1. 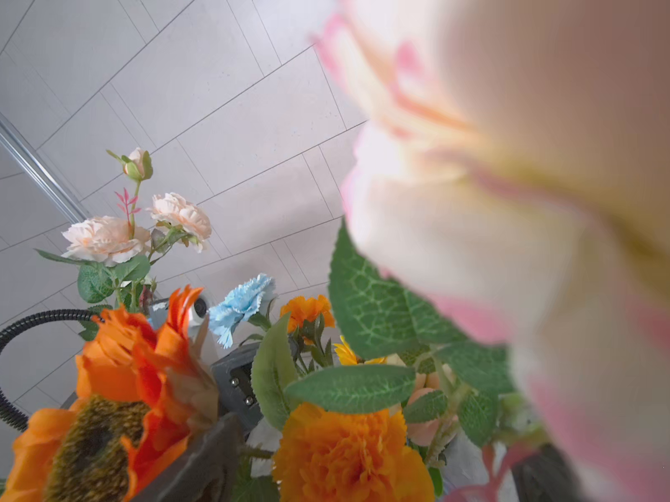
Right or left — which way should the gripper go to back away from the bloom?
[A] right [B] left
A
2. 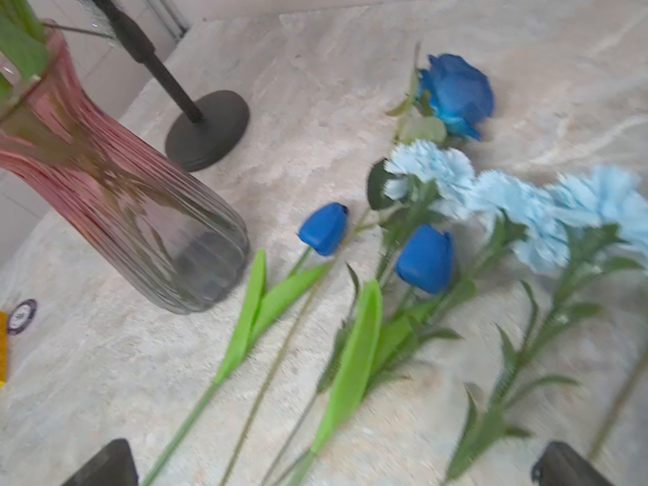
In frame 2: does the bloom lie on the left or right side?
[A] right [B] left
A
